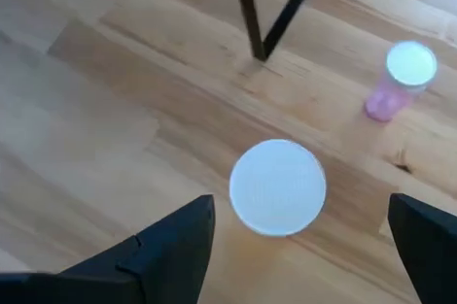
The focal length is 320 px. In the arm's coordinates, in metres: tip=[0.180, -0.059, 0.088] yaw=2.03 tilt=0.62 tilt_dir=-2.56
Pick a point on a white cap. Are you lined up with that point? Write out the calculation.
White cap: pixel (277, 182)
Going straight down, the gripper lands at: (304, 213)
Gap right in the picture ≈ -0.012 m
Gap up in the picture ≈ 0.015 m
Picture right, in the arm's axes = (cos(yaw), sin(yaw)) = (cos(2.03), sin(2.03)) = (-0.443, 0.896)
Picture up, in the arm's axes = (-sin(yaw), cos(yaw)) = (-0.896, -0.443)
Move = gap right × picture right + gap up × picture up = -0.012 × (-0.443, 0.896) + 0.015 × (-0.896, -0.443) = (-0.008, -0.017) m
New position = tip + move = (0.180, -0.059) + (-0.008, -0.017) = (0.172, -0.076) m
Length of the move = √((-0.008)² + (-0.017)²) = 0.019 m
Lined up (within 0.02 m)? 0.019 < 0.02, so yes
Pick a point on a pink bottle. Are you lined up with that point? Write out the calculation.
Pink bottle: pixel (404, 80)
Going straight down, the gripper lands at: (304, 213)
Gap right in the picture ≈ 0.054 m
Gap up in the picture ≈ 0.070 m
Picture right, in the arm's axes = (cos(yaw), sin(yaw)) = (cos(2.03), sin(2.03)) = (-0.443, 0.896)
Picture up, in the arm's axes = (-sin(yaw), cos(yaw)) = (-0.896, -0.443)
Move = gap right × picture right + gap up × picture up = 0.054 × (-0.443, 0.896) + 0.070 × (-0.896, -0.443) = (-0.087, 0.017) m
New position = tip + move = (0.180, -0.059) + (-0.087, 0.017) = (0.093, -0.042) m
Length of the move = √((-0.087)² + 0.017²) = 0.089 m
Lined up (within 0.02 m)? 0.089 ≥ 0.02, so no
